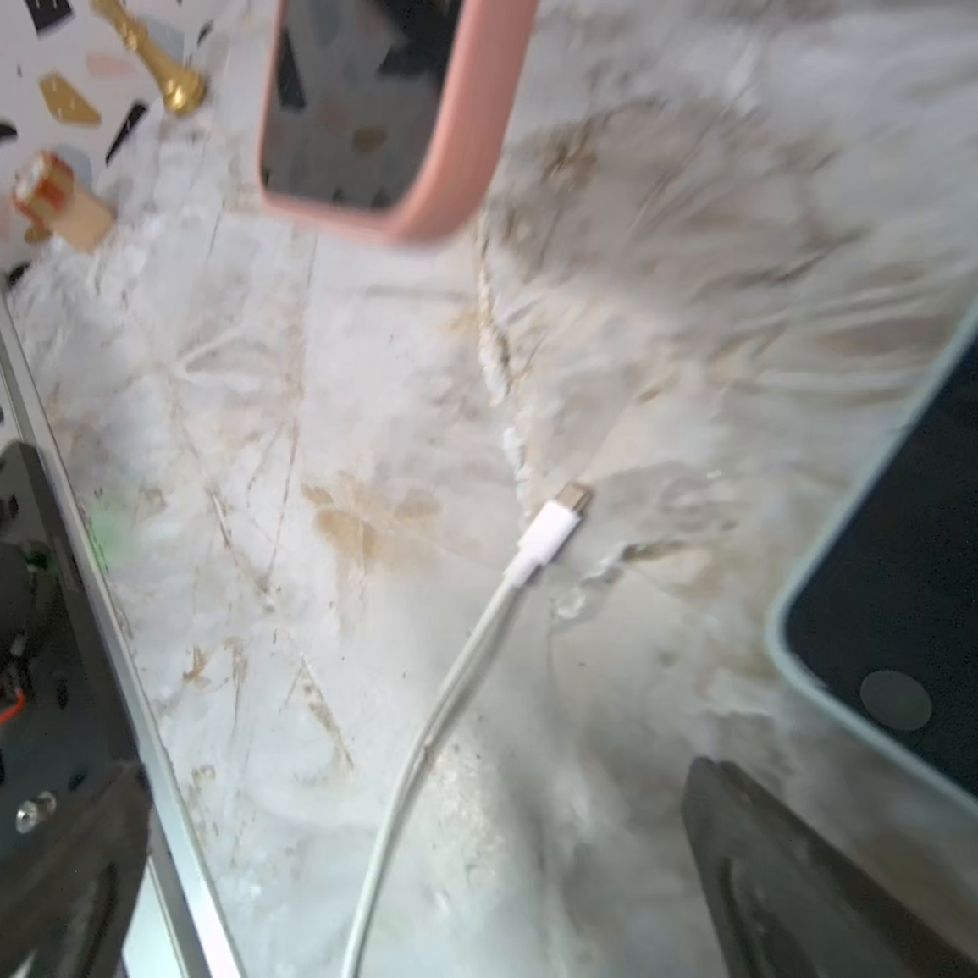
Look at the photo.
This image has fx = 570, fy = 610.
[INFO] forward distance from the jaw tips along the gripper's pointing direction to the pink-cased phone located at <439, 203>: 24 mm
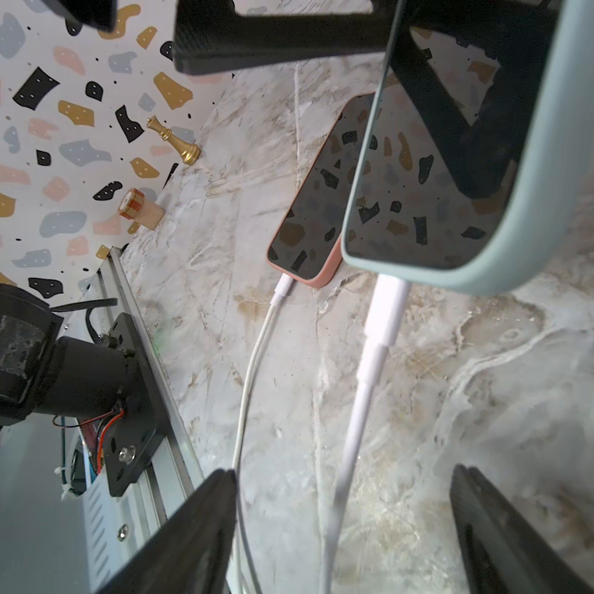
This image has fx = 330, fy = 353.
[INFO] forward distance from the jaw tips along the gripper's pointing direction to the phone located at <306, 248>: 163 mm
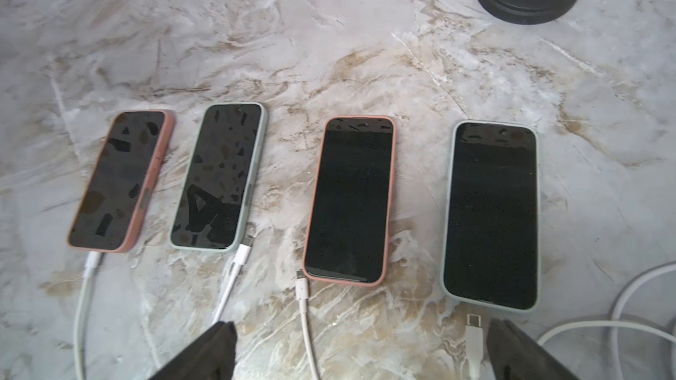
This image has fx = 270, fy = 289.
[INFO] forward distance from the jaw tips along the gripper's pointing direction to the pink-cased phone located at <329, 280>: 106 mm
